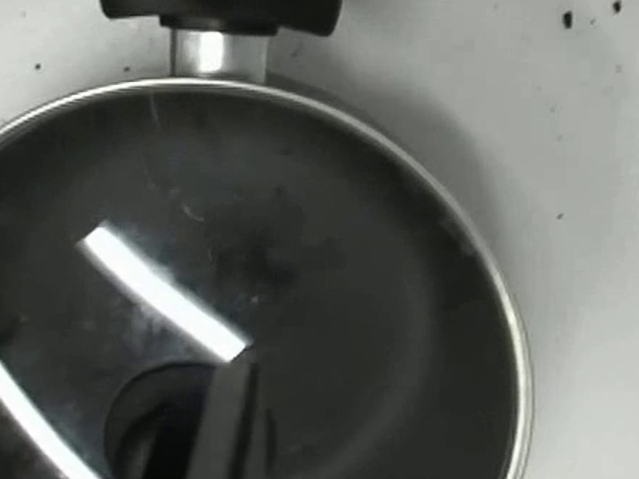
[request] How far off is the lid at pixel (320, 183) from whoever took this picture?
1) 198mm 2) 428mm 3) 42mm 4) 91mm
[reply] 2
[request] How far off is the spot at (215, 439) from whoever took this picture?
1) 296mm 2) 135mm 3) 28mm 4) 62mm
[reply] 2
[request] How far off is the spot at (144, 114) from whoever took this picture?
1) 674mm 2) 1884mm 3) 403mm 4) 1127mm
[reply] 3
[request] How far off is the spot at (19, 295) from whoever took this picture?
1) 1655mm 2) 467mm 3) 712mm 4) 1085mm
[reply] 2
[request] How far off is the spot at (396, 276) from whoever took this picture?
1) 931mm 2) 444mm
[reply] 2
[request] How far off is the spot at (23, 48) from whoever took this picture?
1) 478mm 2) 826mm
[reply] 1
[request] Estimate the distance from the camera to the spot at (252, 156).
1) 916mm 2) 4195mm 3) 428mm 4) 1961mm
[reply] 3
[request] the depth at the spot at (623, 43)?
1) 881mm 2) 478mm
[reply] 2
